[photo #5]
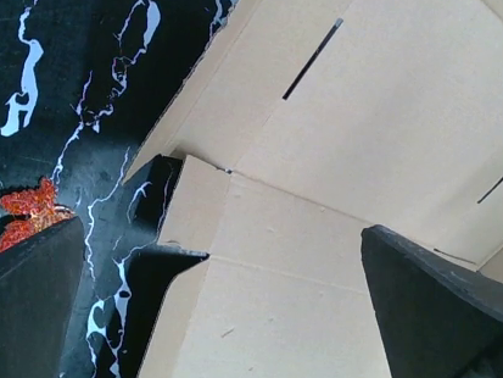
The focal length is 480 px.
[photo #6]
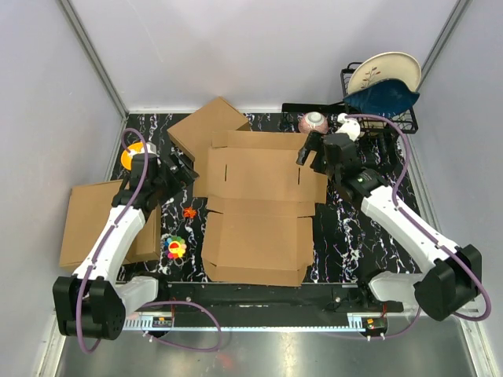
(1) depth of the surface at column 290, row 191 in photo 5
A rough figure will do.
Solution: Around 36 centimetres
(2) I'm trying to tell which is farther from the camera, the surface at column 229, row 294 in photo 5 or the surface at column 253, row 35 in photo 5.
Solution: The surface at column 229, row 294 in photo 5
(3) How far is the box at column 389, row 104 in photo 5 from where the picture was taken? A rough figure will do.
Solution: Around 34 centimetres
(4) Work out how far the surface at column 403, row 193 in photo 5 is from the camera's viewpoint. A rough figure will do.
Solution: Around 41 centimetres
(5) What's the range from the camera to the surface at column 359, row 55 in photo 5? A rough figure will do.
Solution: Around 30 centimetres
